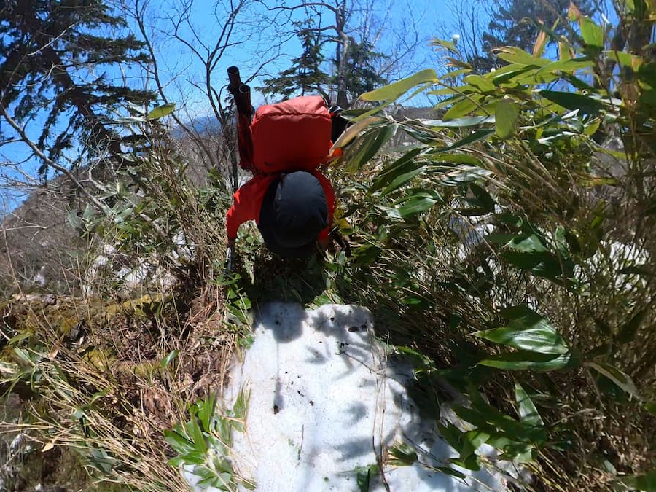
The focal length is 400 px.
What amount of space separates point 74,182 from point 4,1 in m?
3.04

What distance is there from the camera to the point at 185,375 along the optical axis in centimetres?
151

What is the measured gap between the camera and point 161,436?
4.39 feet

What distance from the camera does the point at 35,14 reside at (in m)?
4.42

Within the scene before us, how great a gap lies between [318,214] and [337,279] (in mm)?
432

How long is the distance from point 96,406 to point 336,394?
859 mm

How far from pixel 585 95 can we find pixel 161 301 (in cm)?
164

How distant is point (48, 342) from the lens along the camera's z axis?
1.54 meters

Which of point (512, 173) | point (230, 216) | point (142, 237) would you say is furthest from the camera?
point (142, 237)

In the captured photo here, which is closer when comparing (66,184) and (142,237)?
(142,237)

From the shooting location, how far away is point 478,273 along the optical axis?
4.31 ft

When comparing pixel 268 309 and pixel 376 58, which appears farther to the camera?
pixel 376 58

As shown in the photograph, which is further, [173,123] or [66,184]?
[66,184]

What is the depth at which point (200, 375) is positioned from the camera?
5.06 feet

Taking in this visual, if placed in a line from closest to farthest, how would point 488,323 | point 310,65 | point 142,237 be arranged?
point 488,323 < point 142,237 < point 310,65

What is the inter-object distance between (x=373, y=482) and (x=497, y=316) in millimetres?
603

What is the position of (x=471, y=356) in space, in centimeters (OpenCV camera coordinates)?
(40, 31, 117)

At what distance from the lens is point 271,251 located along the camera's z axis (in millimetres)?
1799

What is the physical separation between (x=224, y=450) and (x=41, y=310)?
3.88 feet

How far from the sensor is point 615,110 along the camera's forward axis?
31.1 inches

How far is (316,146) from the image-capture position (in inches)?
57.8

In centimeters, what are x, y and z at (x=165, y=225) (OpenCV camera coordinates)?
(-78, -10, 187)

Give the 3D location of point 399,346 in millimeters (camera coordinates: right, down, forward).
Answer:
(240, 343, 1403)
